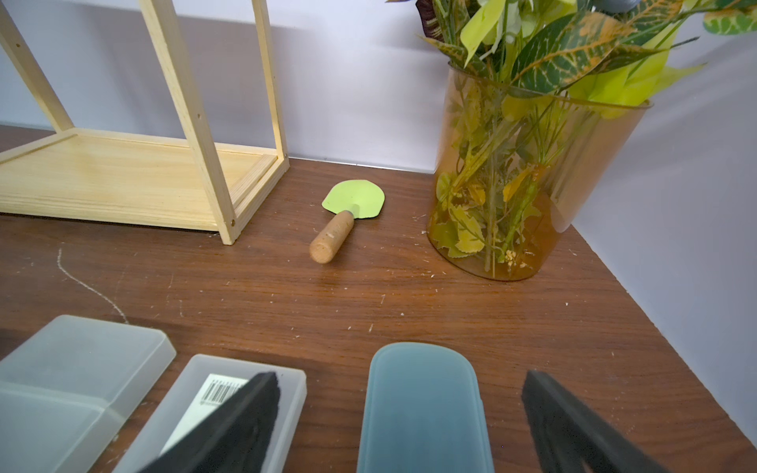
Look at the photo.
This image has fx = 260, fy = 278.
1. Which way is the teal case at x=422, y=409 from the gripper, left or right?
right
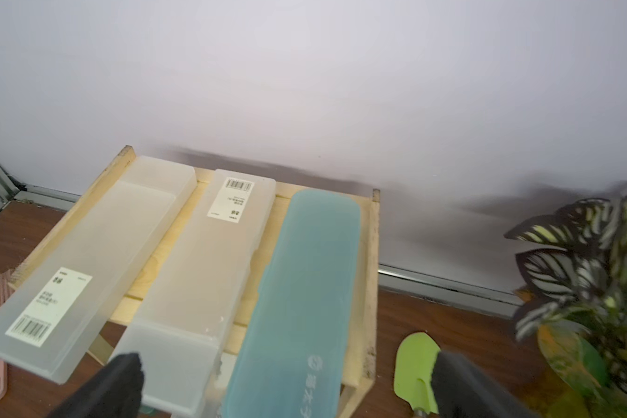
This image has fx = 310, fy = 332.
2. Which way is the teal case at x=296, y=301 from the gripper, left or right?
right
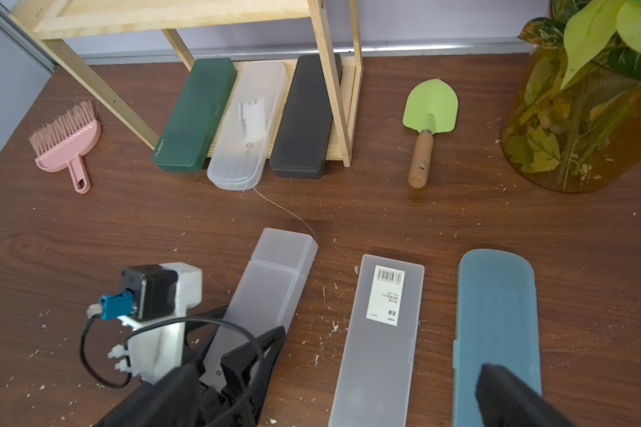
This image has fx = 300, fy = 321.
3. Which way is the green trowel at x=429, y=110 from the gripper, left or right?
right
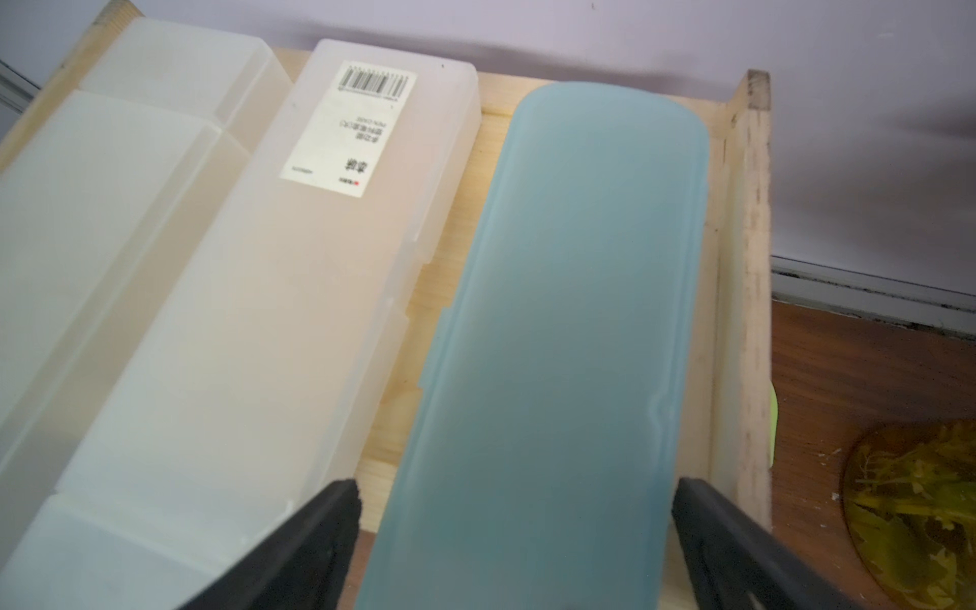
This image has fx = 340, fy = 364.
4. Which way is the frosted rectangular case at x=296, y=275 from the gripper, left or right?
left
